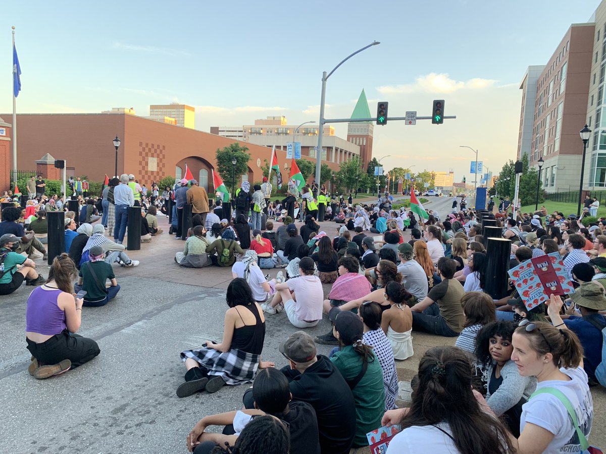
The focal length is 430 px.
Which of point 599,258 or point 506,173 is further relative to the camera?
point 506,173

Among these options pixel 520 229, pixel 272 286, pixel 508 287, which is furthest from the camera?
pixel 520 229

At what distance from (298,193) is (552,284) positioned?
17458mm

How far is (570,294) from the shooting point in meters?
4.79

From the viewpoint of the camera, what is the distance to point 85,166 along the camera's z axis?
3981 centimetres

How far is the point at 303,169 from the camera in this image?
6762 centimetres

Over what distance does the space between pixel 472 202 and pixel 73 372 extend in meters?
74.9

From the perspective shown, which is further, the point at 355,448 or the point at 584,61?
the point at 584,61

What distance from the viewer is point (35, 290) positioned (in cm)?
484

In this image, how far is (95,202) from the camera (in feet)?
69.8

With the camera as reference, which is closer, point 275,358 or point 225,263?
point 275,358

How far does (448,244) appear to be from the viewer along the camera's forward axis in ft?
38.9

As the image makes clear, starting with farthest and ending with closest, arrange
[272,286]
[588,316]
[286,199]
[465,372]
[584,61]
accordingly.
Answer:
[584,61], [286,199], [272,286], [588,316], [465,372]

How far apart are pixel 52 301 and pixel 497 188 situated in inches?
3039

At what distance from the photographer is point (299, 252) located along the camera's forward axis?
8.64 metres

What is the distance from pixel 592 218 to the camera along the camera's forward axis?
810 inches

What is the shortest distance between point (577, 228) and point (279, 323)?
984cm

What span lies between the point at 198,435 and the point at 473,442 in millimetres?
2041

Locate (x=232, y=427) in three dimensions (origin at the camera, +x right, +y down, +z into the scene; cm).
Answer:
(-53, 151, 320)

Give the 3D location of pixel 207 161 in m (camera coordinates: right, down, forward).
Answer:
(-11.30, -7.76, 50.56)

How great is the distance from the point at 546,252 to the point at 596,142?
171ft

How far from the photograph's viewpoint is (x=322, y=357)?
3330mm

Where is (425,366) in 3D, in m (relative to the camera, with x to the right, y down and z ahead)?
(0.64, 0.73, 2.22)
